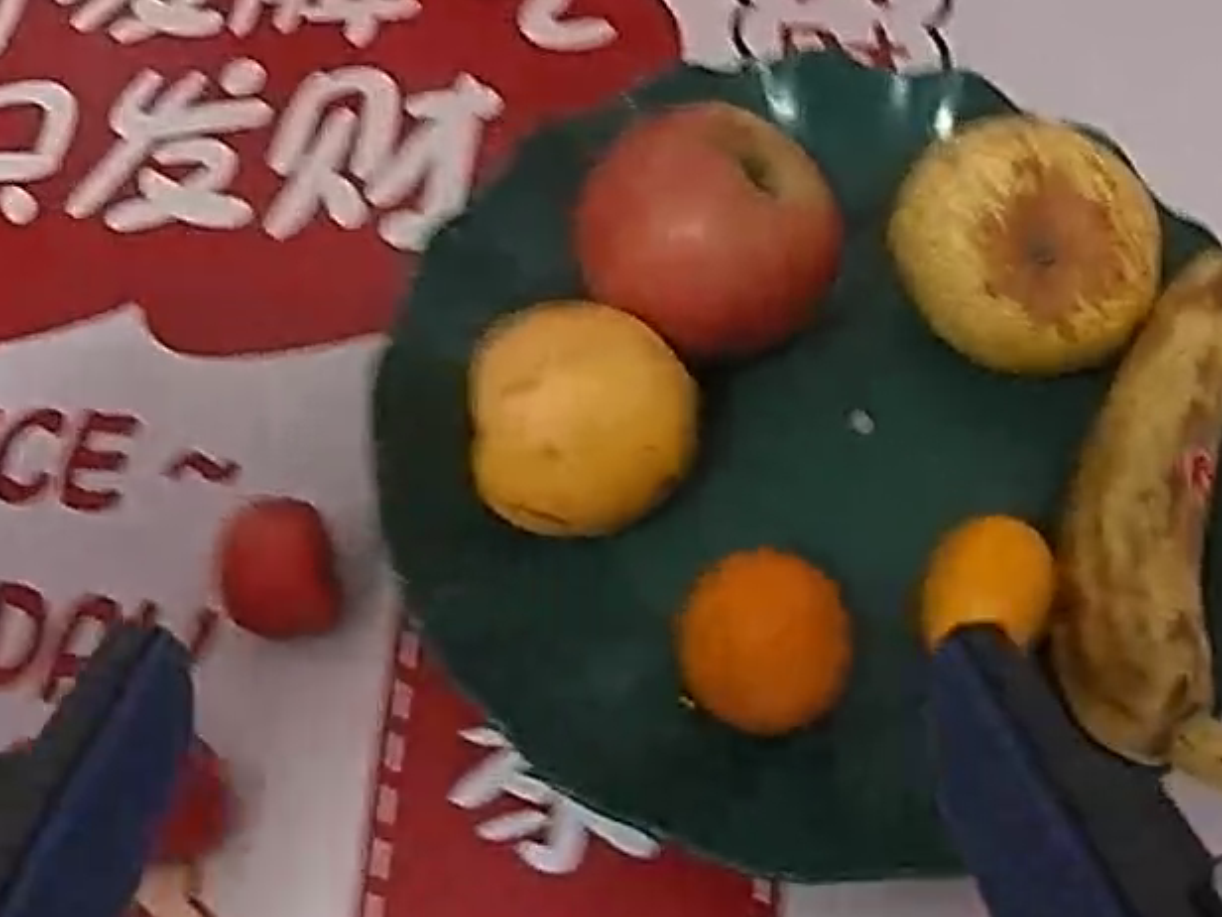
If the photo were rotated 90 degrees clockwise, would the yellow fruit at (584, 415) appear above or below the banana?
Above
If the yellow fruit at (584, 415) were slid straight toward the yellow pear, would it move left or right across the image?
Right
Would pushing the banana toward the red apple send it rightward in this image?
No
Should a centred tool travel towards or away from the right side of the frame to grab the green plate at (869, 455)?
Towards
If the yellow pear were mistakenly moved to exactly where the red apple is, would it shift to the right or left?
Left
